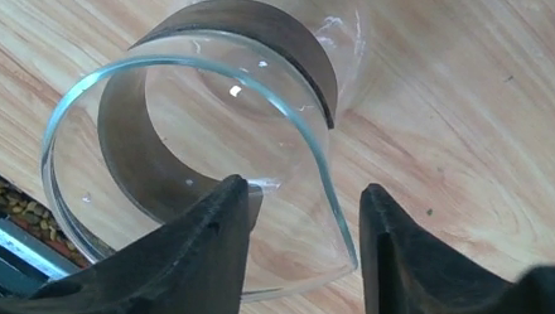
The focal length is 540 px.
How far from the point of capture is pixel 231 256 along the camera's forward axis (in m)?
0.127

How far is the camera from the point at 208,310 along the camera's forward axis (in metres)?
0.105

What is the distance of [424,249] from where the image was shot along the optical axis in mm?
93

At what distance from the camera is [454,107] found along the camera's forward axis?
252 mm

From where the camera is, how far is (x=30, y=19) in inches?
10.37

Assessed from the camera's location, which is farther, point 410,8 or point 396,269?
point 410,8

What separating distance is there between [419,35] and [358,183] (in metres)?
0.084

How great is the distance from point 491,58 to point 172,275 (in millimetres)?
200

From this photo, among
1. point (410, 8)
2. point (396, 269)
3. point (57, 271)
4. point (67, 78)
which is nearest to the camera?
point (396, 269)

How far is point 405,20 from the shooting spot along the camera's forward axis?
0.235 meters

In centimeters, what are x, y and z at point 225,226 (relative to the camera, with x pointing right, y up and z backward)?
(-1.1, -1.5, -12.0)

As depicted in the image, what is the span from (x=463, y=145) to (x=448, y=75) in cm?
3.9

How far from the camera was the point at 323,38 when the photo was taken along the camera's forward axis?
245 millimetres

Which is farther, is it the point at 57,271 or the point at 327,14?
the point at 57,271

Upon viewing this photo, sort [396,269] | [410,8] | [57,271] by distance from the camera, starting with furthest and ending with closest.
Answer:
1. [57,271]
2. [410,8]
3. [396,269]

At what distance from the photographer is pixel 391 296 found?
0.072 m

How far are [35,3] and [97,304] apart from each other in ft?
0.750

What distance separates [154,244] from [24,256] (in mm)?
281

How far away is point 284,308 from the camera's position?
1.091ft

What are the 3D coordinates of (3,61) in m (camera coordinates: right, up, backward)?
(-0.135, 0.048, -0.277)

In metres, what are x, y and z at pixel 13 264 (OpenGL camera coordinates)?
(-0.160, -0.065, -0.348)

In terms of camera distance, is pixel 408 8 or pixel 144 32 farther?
pixel 144 32

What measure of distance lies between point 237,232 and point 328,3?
13.8 centimetres
